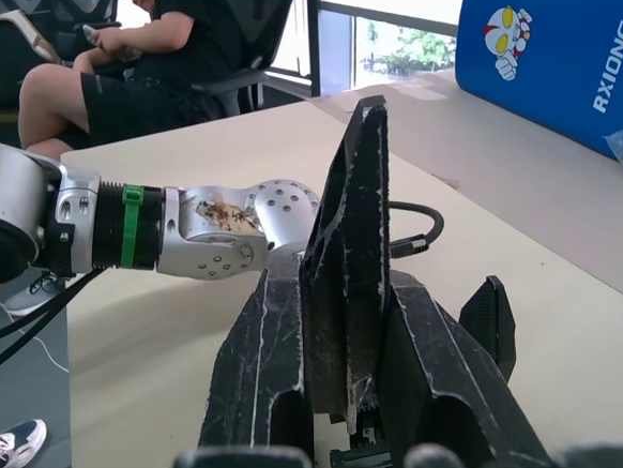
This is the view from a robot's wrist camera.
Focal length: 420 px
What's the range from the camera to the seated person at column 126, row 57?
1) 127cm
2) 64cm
1) 127cm
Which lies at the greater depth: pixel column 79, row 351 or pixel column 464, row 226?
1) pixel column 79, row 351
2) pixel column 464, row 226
2) pixel column 464, row 226
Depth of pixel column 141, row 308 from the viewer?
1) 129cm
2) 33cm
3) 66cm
2) 33cm
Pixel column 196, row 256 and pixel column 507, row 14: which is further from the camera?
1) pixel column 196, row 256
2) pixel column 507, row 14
2) pixel column 507, row 14
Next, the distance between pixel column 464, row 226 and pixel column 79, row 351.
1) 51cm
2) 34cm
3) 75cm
2) 34cm
